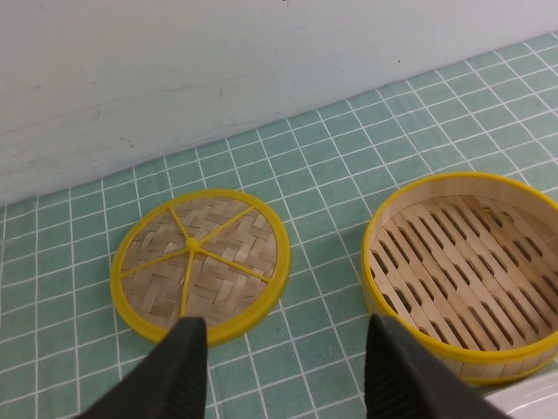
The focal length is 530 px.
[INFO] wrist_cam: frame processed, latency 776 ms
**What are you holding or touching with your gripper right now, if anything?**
My gripper doesn't appear to be holding or touching anything.

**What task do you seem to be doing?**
Possibly handling a steamer and its lid

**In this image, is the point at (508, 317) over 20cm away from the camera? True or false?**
true

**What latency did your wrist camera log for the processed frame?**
776 ms

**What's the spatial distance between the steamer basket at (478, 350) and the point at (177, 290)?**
about 33.5cm

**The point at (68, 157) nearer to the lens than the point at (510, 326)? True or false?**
false

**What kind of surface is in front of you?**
A green surface with a tile-like grid

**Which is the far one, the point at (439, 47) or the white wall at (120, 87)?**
the point at (439, 47)

